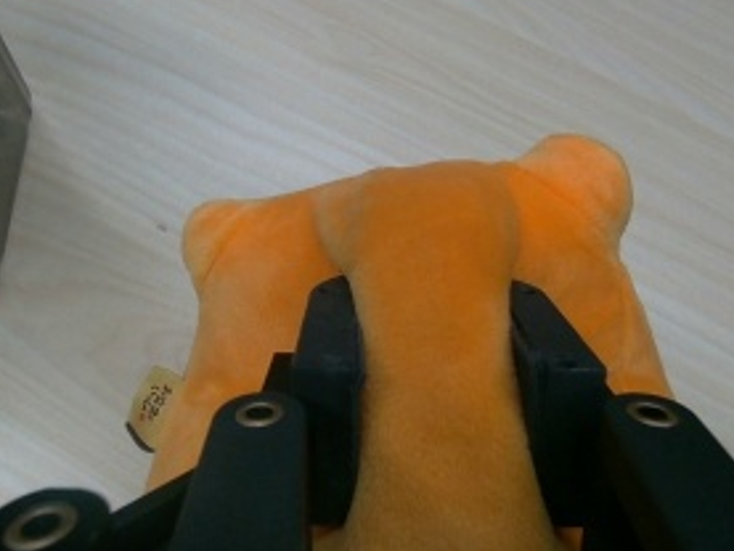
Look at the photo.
If you measured straight from the spot at <351, 531> to the spot at <319, 3> with a ruler, what would you get?
(A) 141 cm
(B) 48 cm
(C) 28 cm
(D) 82 cm
=> C
If you measured straight from the spot at <329, 245> to the spot at <41, 35> with a ruler, what would you get?
(A) 44 cm
(B) 22 cm
(C) 31 cm
=> B
If you measured straight from the spot at <234, 454> to the spot at <621, 335> with a ruler, what would you get?
(A) 10 cm
(B) 6 cm
=> A
What's the distance from my viewpoint to the spot at <41, 35>?
(A) 42 cm
(B) 27 cm
(C) 66 cm
=> B
